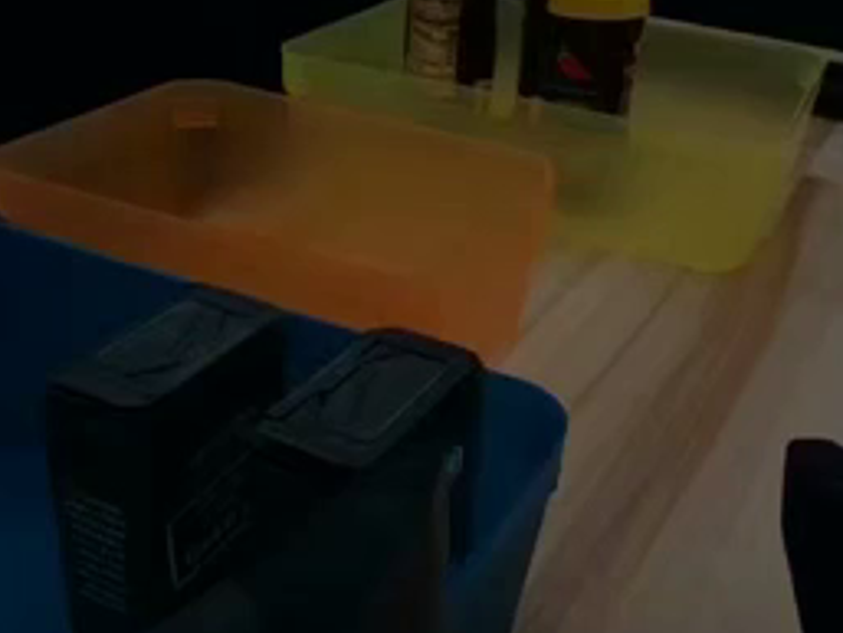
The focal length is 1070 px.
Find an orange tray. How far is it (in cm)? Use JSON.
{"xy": [362, 218], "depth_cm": 48.2}
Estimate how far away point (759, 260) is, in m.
0.53
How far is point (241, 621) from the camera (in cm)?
6.7
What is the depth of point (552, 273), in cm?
49.5
